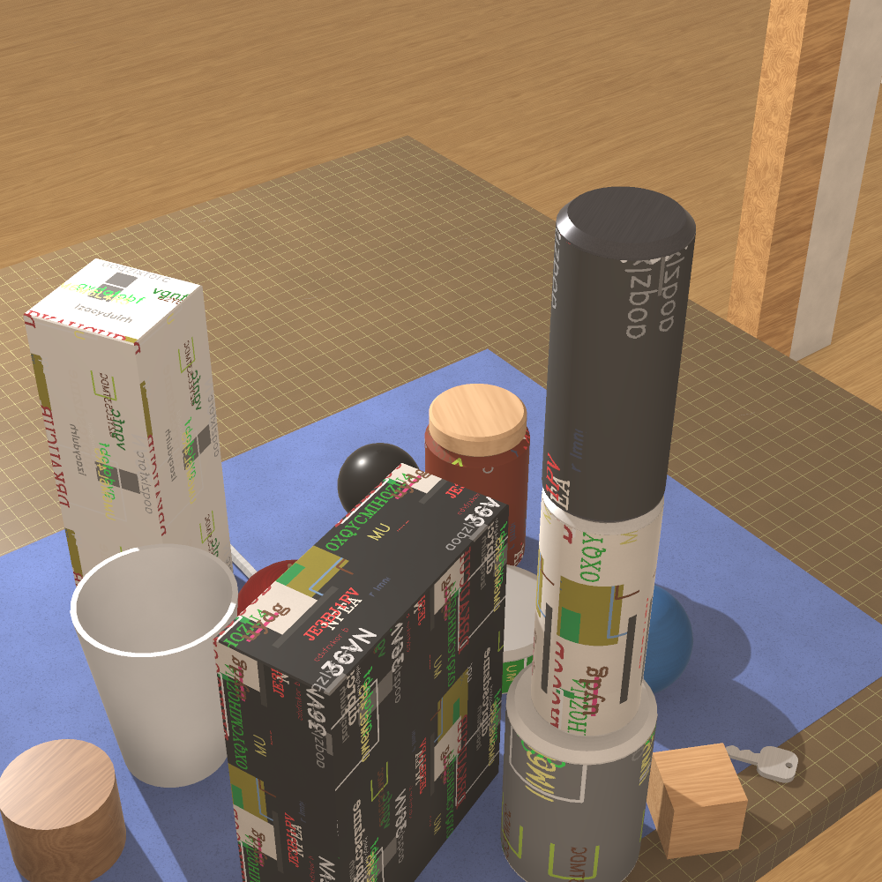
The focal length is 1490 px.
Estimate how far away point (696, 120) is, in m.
3.625
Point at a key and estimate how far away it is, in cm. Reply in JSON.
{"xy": [768, 762], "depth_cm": 83.5}
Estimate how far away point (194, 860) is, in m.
0.785
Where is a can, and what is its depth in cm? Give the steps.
Pixel: (592, 618)
Edge pixels: (535, 610), (650, 617)
Size in the image = sqrt((650 - 535)^2 + (617 - 610)^2) = 115 px
Physical size: about 5.2 cm
Distance = focal length * physical size / size in the image = 1490 * 5.2 / 115 = 67.4 cm
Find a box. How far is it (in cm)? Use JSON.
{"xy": [369, 688], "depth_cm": 64.7}
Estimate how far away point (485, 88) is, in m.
3.772
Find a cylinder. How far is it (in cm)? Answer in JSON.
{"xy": [63, 811], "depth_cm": 75.1}
